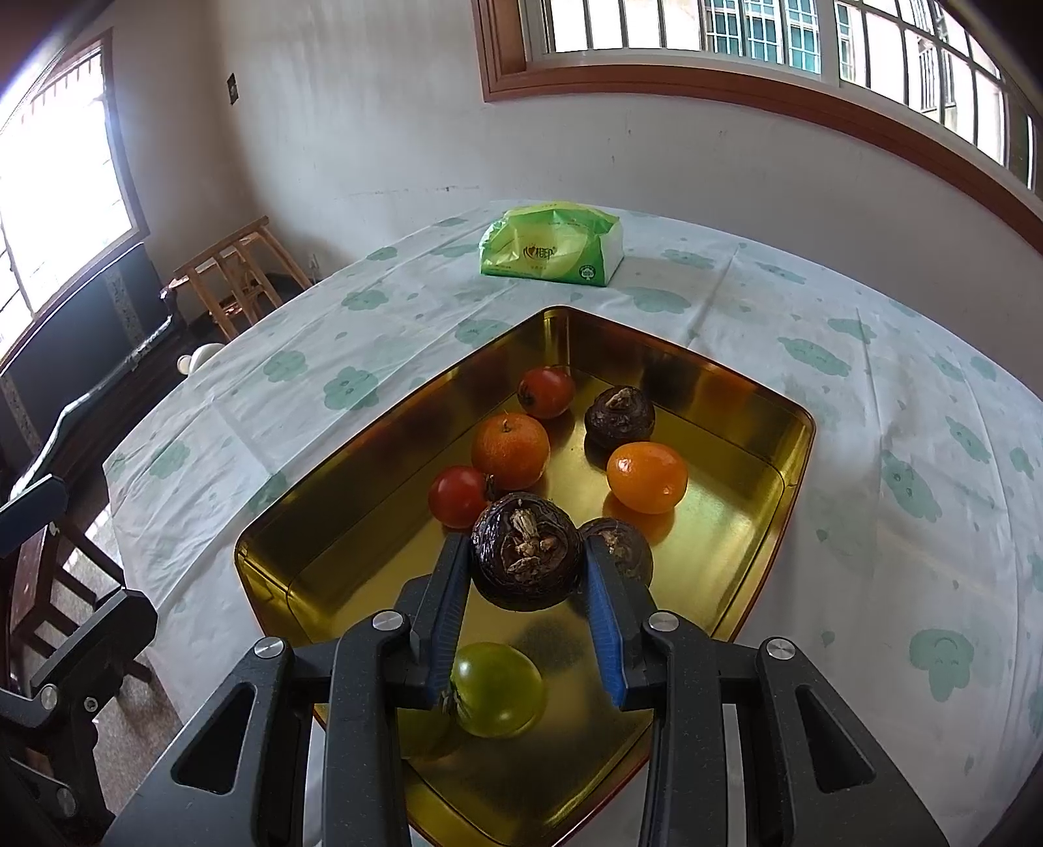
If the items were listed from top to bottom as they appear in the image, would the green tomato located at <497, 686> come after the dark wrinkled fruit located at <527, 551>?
yes

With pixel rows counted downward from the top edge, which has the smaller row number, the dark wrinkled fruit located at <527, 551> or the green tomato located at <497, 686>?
the dark wrinkled fruit

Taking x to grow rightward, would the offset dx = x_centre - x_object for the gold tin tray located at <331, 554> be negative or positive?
positive

